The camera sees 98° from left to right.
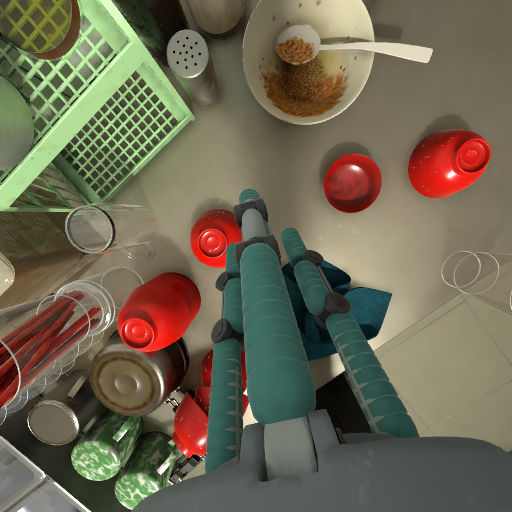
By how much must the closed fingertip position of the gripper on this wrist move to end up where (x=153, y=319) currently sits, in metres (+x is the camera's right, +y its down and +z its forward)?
(-0.143, 0.101, 0.128)

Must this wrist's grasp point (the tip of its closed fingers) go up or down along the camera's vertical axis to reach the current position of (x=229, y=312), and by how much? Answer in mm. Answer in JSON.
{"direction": "down", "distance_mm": 49}

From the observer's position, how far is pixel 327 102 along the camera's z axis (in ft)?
1.079

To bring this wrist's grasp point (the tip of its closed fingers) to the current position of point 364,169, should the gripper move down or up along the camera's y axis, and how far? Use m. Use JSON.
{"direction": "up", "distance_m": 0.125}

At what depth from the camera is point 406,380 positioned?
1.330 m

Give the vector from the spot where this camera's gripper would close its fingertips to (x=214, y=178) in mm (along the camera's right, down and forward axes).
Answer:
(-74, -118, 204)

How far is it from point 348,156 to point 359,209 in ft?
0.274

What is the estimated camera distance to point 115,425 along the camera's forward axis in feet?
1.400

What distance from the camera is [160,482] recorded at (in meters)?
0.413

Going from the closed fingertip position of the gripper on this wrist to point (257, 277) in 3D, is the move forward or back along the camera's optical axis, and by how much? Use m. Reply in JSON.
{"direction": "back", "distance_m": 0.102}

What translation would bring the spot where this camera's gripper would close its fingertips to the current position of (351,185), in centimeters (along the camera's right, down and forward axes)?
(15.7, -10.3, 19.7)

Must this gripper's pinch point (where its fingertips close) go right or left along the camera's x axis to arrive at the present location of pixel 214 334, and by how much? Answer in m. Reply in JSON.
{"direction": "left", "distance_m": 0.027}

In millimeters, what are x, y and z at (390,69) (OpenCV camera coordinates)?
(207, -287, 342)

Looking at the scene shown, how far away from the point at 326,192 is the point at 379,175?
0.270 feet

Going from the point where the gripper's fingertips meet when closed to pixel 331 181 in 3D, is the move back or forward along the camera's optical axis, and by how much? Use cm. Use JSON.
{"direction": "forward", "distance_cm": 19.4}

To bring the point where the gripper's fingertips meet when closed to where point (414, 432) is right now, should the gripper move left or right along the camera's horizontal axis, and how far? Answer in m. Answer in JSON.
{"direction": "right", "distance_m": 0.054}

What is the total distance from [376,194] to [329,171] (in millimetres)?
83

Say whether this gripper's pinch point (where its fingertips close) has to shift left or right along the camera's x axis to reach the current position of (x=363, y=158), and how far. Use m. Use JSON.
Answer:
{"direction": "right", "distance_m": 0.163}

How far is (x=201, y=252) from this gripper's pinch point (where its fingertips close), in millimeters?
190

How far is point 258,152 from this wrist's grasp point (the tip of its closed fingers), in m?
0.250
